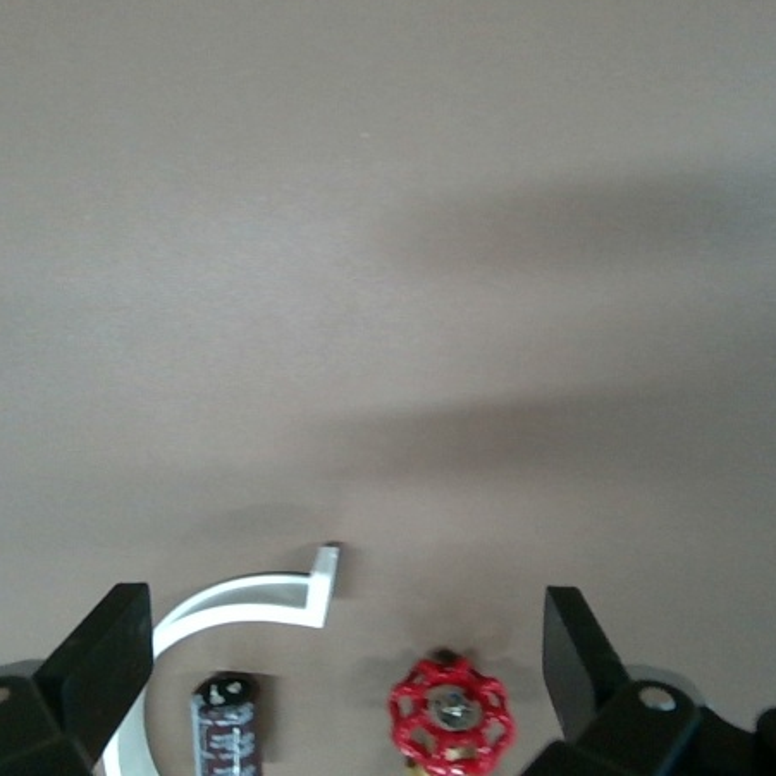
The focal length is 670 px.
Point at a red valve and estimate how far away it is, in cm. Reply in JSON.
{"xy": [451, 714], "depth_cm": 26.8}
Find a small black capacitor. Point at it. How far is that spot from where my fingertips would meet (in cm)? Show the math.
Where the fingertips would meet: at (347, 622), depth ≈ 16.4 cm
Small black capacitor: at (227, 726), depth ≈ 28.6 cm
Ahead = object depth − fingertip depth = 28.6 − 16.4 = 12.2 cm
Right of the fingertips ≈ -5.9 cm
Down from the fingertips ≈ 9.2 cm
Straight-line distance = √(ahead² + right² + down²) = √(12.2² + (-5.9)² + 9.2²) = 16.4 cm
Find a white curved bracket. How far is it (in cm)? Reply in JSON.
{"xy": [238, 613], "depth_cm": 27.8}
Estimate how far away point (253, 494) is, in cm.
29.6
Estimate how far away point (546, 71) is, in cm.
25.5
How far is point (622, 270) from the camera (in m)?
0.26
